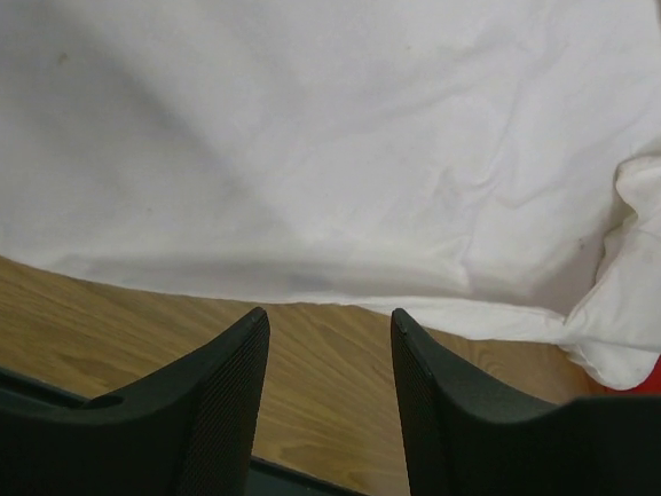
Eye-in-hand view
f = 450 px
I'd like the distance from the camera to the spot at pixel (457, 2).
I'd say 20.1 cm.
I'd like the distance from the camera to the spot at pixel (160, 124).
I'd say 17.8 cm.
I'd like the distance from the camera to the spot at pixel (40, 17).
I'd say 14.6 cm.
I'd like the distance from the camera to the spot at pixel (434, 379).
I'd say 8.7 cm.
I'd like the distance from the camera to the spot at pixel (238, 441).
I'd say 11.0 cm.
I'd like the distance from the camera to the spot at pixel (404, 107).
I'd say 22.0 cm.
